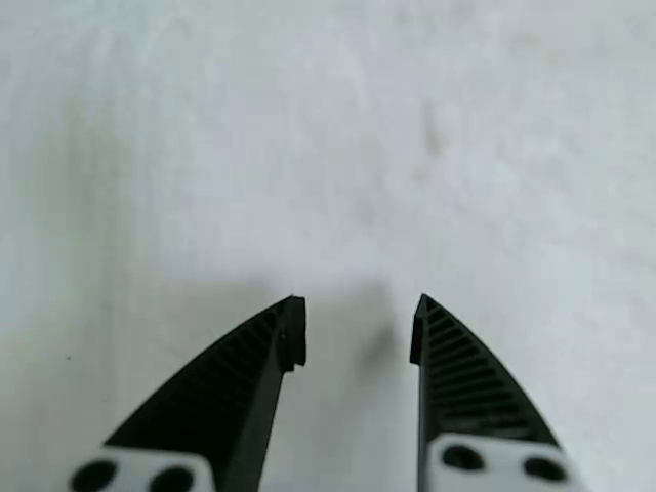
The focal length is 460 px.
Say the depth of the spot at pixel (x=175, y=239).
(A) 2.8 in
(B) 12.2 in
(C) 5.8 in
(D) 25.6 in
(C) 5.8 in
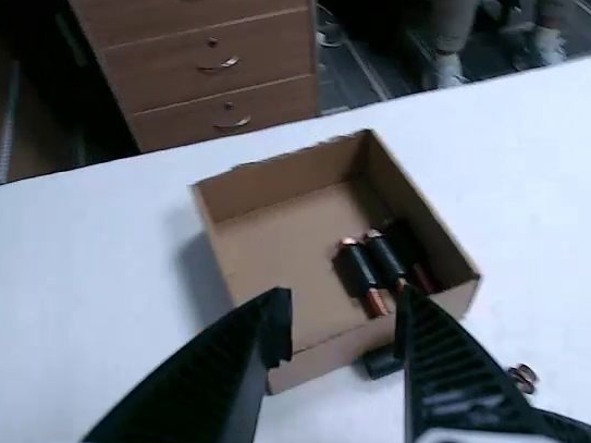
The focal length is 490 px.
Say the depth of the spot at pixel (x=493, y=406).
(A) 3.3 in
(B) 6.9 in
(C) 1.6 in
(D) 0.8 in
(A) 3.3 in
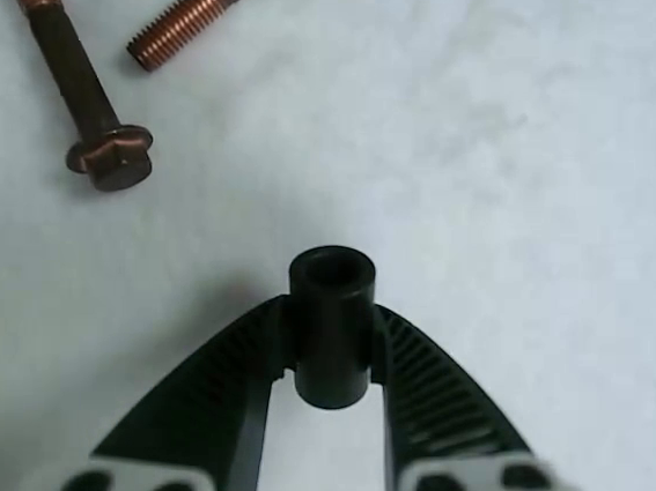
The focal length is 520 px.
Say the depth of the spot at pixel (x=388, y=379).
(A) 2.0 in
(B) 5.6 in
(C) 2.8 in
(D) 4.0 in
(D) 4.0 in
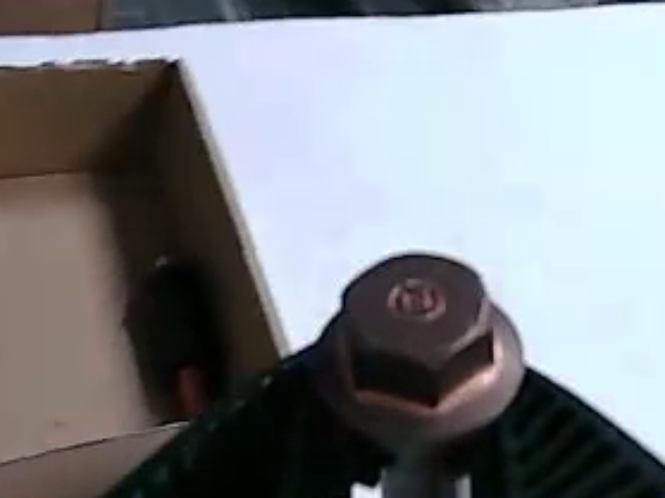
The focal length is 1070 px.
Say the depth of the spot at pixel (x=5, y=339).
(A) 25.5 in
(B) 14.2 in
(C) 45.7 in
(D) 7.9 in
(B) 14.2 in
